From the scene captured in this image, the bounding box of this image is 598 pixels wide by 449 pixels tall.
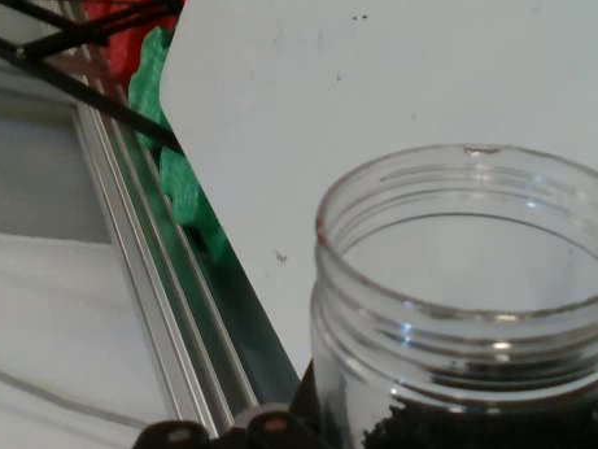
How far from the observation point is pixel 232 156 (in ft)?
2.01

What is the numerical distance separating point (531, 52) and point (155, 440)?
29.1 centimetres

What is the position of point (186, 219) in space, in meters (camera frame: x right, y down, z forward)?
(-0.118, -0.005, 0.816)

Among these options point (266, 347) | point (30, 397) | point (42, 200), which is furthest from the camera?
point (42, 200)

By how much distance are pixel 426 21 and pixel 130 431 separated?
44.8 cm

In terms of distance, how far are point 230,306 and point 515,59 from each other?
1.551 ft

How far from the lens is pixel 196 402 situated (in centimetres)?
64.8

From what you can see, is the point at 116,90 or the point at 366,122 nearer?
the point at 366,122

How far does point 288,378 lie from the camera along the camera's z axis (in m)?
0.79

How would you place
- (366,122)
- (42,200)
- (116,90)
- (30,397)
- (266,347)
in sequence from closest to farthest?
(366,122) < (30,397) < (266,347) < (42,200) < (116,90)

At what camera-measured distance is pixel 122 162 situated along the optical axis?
2.990 ft

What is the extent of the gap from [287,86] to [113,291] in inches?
14.87

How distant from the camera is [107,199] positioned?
0.89m

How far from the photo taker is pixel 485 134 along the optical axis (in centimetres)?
38.5

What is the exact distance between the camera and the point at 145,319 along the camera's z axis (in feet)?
2.52

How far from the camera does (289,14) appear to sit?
1.838ft

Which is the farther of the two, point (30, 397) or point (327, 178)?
point (30, 397)

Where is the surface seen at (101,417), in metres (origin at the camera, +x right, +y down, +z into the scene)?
(-0.174, 0.171, 0.691)

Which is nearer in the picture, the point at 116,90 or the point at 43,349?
the point at 43,349

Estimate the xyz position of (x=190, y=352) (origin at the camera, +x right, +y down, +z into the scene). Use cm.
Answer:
(-9.5, 11.1, 67.9)

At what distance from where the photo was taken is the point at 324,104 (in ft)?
1.67

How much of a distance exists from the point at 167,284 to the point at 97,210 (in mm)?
236

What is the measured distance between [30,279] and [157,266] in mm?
139
